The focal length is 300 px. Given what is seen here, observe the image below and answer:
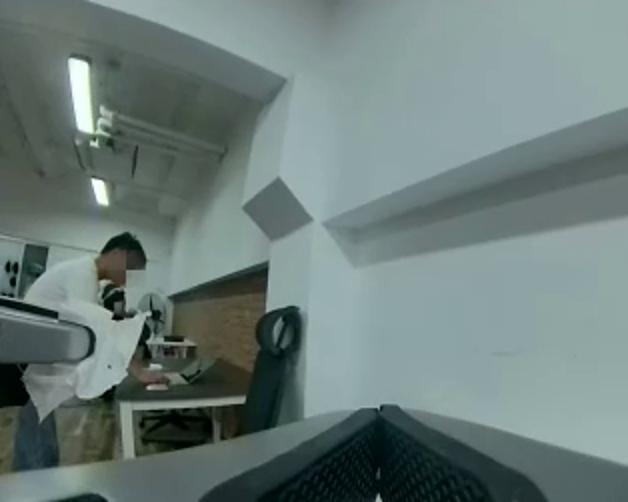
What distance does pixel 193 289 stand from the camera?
11.321 feet

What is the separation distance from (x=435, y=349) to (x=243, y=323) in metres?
1.637

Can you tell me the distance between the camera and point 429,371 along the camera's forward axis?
0.777 metres

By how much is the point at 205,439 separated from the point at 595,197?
9.951 feet

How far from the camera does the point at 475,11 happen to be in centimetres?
64.3

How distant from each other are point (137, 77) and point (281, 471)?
11.220 feet

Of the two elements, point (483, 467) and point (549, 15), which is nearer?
point (483, 467)

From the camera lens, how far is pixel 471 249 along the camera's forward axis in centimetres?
73.2

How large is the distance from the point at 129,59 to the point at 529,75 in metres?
3.020

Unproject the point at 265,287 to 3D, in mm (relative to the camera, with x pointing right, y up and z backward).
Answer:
(-309, -223, -1910)

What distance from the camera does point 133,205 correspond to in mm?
5442

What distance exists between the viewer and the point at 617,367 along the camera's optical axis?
381mm

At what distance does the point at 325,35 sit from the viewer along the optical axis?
1.419 meters

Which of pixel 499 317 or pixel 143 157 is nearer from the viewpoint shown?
pixel 499 317

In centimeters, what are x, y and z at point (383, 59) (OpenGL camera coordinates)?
(22.4, 69.8, -97.3)

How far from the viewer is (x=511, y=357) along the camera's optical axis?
0.584 meters

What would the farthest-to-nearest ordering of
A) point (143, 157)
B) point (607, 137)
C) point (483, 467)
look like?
point (143, 157)
point (607, 137)
point (483, 467)
